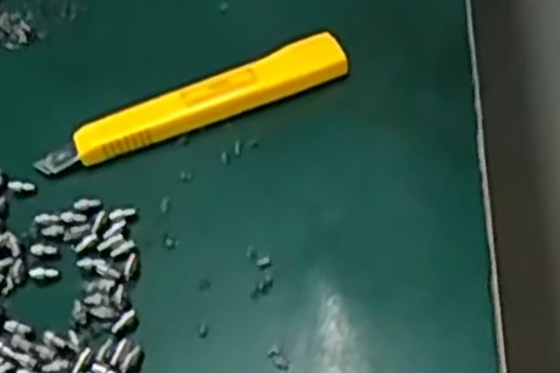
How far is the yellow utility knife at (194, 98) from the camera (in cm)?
36.5
